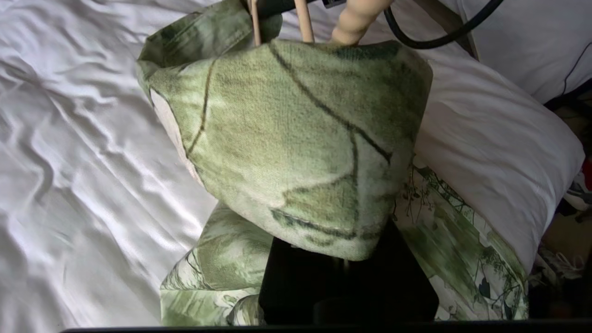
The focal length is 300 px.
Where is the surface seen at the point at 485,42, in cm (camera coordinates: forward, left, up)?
(93.7, -60.4, 40.9)

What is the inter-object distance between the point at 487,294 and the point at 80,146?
1.633 ft

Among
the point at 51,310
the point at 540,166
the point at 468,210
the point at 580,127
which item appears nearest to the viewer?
the point at 51,310

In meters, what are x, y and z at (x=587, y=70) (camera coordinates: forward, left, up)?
(0.858, -0.847, 0.293)

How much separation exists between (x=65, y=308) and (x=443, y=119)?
50.2 centimetres

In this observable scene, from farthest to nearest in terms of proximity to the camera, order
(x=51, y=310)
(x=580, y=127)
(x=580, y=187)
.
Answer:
(x=580, y=127)
(x=580, y=187)
(x=51, y=310)

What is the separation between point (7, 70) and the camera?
13.88 inches

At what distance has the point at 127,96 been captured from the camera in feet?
1.207

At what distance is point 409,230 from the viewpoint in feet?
1.171

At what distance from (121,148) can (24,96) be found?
12.9cm

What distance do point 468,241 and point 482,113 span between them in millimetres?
212

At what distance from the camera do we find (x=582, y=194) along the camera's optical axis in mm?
1040

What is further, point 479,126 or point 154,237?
point 479,126

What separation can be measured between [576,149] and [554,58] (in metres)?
0.546

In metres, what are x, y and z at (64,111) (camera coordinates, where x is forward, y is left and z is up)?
(0.344, 0.270, 0.069)

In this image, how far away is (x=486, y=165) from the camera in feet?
1.373

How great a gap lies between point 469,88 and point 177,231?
18.61 inches

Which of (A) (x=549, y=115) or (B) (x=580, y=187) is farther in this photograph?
(B) (x=580, y=187)

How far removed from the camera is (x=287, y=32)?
0.456 metres

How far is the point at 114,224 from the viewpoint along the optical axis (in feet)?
1.007

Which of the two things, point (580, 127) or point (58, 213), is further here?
point (580, 127)

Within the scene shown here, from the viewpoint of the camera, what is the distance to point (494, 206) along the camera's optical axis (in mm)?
393

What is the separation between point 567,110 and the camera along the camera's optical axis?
1319 millimetres
